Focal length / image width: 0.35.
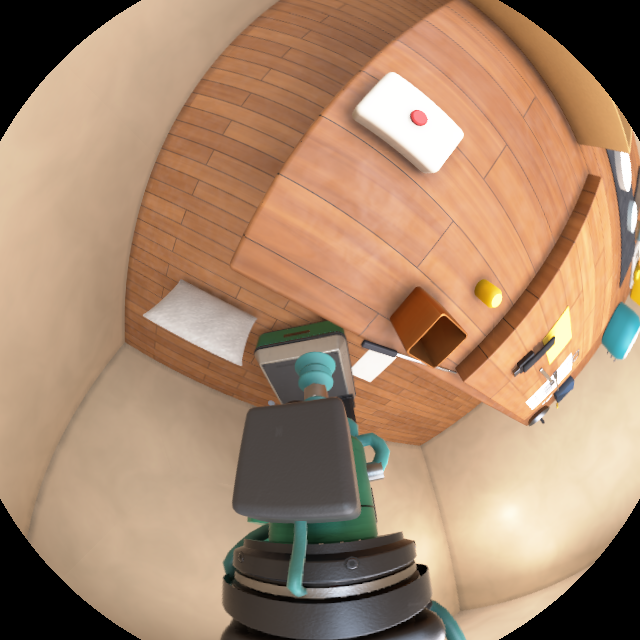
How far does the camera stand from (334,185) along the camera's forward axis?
252mm

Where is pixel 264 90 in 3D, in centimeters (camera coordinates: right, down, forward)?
(-24.1, -99.8, 56.4)

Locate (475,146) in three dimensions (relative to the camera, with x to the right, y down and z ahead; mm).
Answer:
(241, -268, 204)

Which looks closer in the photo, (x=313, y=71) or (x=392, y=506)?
(x=313, y=71)

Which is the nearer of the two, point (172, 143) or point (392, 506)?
point (172, 143)

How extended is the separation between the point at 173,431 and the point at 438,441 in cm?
276.5

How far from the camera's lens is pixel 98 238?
582mm

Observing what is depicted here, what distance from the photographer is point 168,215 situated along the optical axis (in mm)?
843

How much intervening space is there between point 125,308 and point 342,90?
166.6cm

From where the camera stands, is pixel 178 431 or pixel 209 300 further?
pixel 178 431

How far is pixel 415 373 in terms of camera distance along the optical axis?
5.007ft

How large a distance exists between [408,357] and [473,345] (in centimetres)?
17.8

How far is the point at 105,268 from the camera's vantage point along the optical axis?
2.400 feet

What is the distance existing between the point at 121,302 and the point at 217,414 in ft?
3.409

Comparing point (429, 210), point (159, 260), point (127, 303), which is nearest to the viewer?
point (429, 210)

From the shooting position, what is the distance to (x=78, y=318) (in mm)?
618

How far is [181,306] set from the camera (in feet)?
2.793

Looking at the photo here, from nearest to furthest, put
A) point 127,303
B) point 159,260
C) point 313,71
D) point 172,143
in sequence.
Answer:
point 313,71 < point 172,143 < point 159,260 < point 127,303

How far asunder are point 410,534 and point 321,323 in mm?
2139

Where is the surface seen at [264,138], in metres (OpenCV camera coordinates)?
(-0.239, -0.782, 0.705)

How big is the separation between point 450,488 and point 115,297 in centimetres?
346.9

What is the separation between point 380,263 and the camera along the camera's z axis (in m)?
0.316

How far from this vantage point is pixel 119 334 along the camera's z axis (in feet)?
3.715
